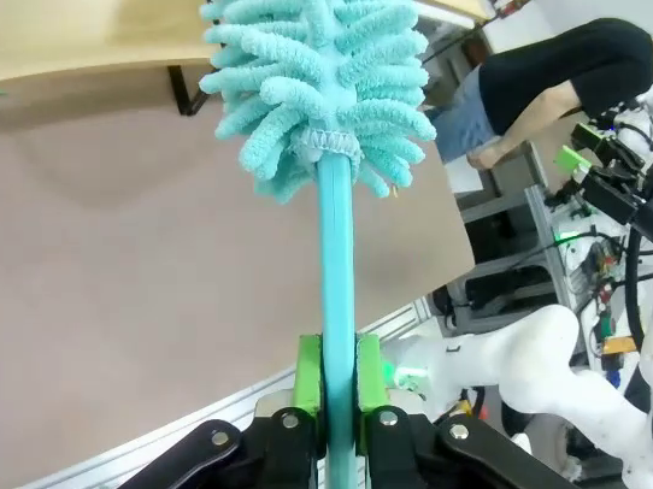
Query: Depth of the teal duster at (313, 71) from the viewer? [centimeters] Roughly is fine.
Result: 12 cm.
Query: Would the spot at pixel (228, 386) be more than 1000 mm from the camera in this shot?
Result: No.
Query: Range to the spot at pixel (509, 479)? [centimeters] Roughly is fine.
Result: 8 cm.
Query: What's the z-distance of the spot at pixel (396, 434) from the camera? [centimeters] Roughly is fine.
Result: 10 cm.
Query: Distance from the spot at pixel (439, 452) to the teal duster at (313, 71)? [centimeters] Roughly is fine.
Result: 11 cm.
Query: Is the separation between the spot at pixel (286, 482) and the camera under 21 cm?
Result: Yes.
